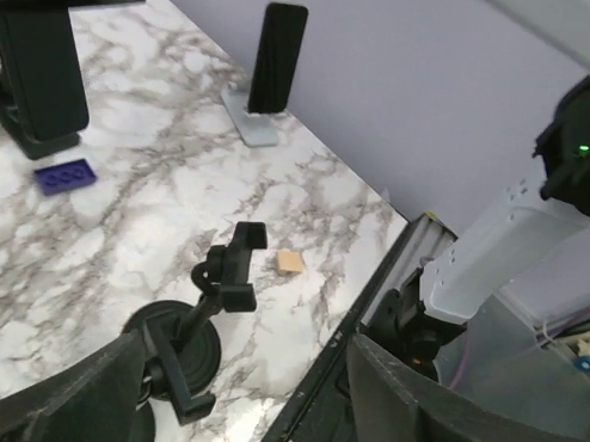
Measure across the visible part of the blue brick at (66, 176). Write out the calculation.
True span ~ 6.1 cm
Endpoints: (38, 183), (91, 171)
Apparent span = sqrt((91 - 38)**2 + (183 - 171)**2) = 54 px
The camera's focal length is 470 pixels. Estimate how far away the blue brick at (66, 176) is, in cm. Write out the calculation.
Distance = focal length * true span / apparent span = 470 * 6.1 / 54 = 53.1 cm
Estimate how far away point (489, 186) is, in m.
0.745
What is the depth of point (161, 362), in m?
0.309
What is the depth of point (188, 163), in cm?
64.6
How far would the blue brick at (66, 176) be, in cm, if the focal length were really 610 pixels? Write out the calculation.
Distance = focal length * true span / apparent span = 610 * 6.1 / 54 = 68.9 cm
